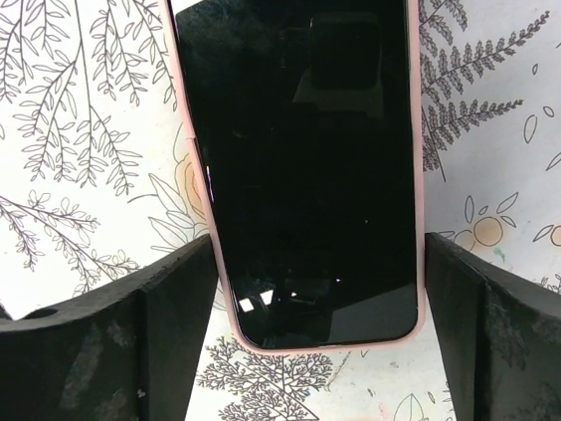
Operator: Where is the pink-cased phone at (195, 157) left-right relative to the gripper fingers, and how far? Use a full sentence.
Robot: The left/right displacement of the pink-cased phone at (195, 157) relative to the tool tip is 1.6 inches left.
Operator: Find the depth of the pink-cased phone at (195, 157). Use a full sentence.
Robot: The camera sees the pink-cased phone at (195, 157) at a depth of 5.1 inches.
